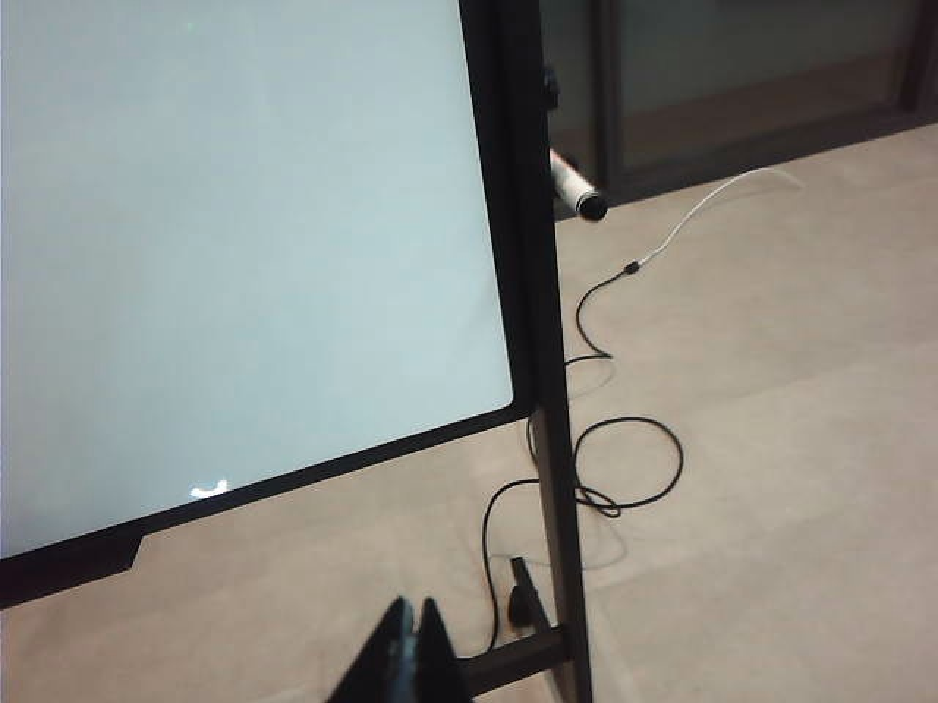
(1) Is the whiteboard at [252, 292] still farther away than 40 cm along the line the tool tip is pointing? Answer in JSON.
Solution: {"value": false}
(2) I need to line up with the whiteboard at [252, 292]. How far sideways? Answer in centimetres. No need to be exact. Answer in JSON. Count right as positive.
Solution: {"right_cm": -13}
